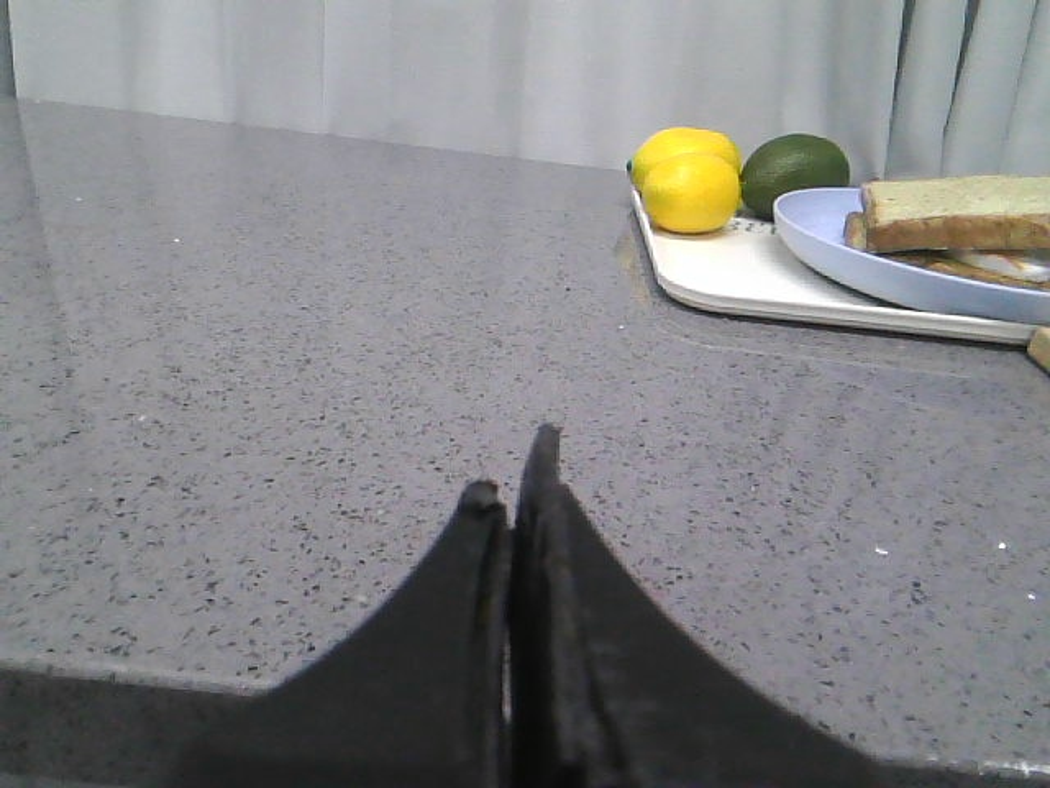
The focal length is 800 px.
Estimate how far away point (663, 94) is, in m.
0.742
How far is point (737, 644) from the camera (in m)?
0.215
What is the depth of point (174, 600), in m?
0.209
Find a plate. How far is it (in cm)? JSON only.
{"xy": [972, 296], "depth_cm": 42.4}
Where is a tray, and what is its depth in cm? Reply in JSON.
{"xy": [739, 270], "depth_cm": 50.9}
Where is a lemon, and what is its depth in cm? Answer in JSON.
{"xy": [691, 192], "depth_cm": 54.0}
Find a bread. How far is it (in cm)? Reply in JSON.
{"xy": [975, 212], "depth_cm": 46.7}
